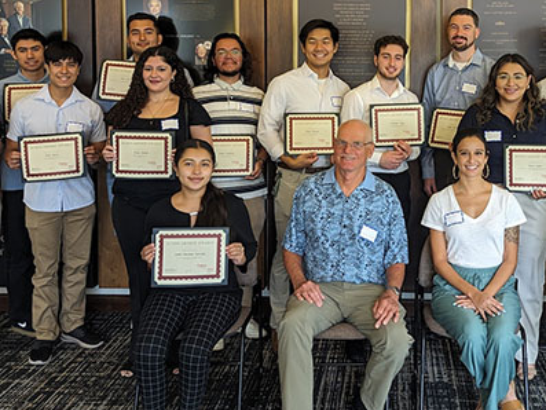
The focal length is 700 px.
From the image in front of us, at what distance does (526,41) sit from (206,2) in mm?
2283

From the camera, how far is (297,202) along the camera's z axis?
350 cm

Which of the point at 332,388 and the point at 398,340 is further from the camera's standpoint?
the point at 332,388

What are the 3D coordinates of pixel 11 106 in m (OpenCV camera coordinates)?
(-1.67, -0.63, 4.74)

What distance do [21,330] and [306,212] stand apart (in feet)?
8.12

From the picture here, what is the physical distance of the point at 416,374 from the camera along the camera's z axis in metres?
3.61

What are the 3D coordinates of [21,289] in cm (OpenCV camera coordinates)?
(-167, 57, 490)

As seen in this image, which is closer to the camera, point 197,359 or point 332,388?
point 197,359

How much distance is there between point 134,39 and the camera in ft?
16.1

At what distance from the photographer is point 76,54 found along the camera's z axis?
14.8 feet

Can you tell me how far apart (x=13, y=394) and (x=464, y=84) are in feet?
10.6

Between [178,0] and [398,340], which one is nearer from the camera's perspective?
[398,340]

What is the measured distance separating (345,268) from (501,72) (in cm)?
142

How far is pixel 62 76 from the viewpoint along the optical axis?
14.6 ft

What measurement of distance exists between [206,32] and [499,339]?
3138mm

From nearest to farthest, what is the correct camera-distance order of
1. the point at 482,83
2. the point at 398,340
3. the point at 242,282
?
the point at 398,340 → the point at 242,282 → the point at 482,83

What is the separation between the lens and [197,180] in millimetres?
3455

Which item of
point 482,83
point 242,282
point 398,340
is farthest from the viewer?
point 482,83

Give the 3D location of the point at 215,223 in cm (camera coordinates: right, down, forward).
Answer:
(-28, 9, 345)

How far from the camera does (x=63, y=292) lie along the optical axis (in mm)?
4783

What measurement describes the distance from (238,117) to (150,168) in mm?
834

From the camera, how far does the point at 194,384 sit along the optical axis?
3.15 meters

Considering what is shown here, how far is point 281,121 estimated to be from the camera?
452 cm
